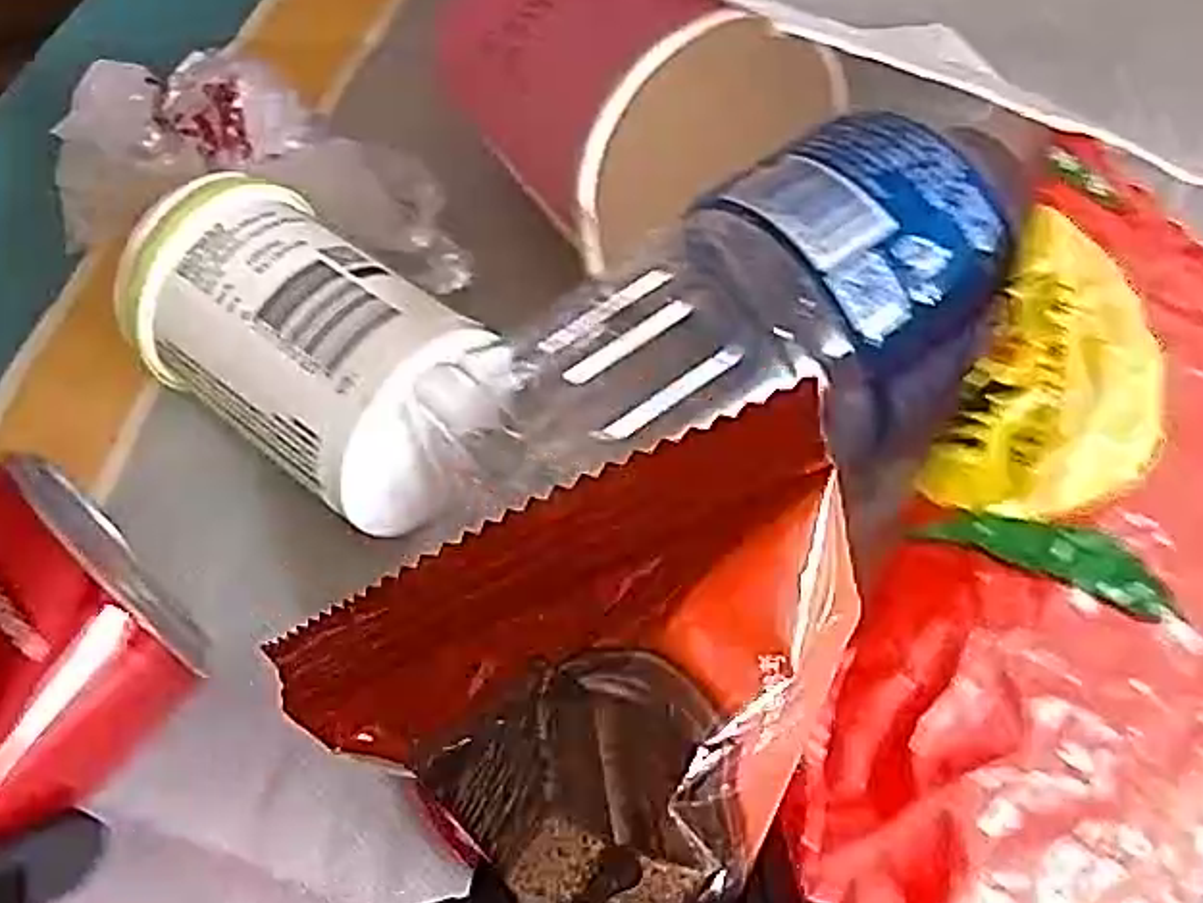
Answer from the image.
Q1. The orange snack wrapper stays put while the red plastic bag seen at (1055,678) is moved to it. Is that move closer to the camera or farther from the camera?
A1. Closer

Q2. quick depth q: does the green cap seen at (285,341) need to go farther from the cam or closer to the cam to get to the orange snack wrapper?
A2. Closer

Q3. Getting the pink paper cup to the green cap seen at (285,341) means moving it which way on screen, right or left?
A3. Left

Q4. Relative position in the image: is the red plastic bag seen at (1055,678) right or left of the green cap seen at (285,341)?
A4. Right

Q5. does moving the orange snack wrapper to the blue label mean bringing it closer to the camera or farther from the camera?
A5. Farther

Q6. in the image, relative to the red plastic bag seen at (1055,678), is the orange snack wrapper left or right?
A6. Left

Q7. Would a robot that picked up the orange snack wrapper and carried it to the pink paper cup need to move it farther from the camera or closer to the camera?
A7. Farther

